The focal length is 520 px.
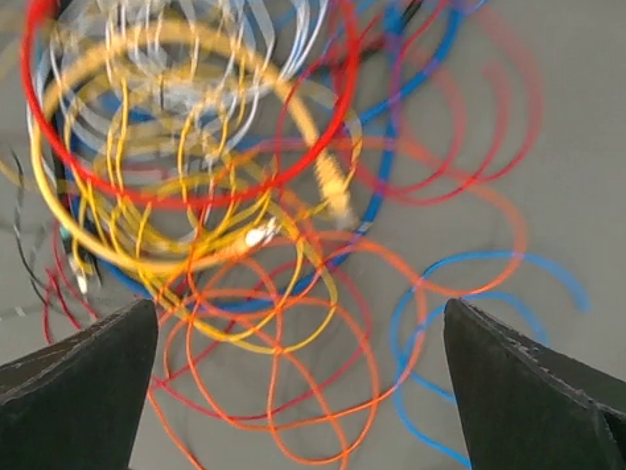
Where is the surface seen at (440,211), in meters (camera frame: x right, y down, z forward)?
(0.080, -0.014, 0.326)

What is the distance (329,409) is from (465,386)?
0.656ft

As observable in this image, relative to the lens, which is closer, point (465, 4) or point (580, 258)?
point (580, 258)

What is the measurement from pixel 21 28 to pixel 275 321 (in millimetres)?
273

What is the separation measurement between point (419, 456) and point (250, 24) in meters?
0.295

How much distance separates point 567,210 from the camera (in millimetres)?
320

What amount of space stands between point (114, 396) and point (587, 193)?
0.304 meters

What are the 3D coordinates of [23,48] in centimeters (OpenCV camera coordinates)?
(-19.0, -12.3, 33.7)

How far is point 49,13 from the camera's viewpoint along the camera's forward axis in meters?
0.355

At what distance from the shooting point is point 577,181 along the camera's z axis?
0.322 m

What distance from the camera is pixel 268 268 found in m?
0.327

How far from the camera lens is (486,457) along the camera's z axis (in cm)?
11.4

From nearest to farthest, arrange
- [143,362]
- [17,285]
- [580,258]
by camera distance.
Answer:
[143,362]
[580,258]
[17,285]

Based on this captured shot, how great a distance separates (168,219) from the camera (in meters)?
0.334

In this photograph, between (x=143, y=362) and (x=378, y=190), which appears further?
(x=378, y=190)

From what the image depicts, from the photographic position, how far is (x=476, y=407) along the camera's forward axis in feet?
0.397

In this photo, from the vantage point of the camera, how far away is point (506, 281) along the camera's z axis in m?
0.317

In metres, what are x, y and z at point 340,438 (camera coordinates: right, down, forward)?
(0.016, 0.124, 0.312)

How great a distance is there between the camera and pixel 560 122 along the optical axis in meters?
0.327

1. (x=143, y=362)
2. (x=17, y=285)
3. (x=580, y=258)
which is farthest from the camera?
(x=17, y=285)

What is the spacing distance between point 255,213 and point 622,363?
0.241 metres

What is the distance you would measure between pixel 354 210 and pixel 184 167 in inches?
4.44

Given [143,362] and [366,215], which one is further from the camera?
[366,215]
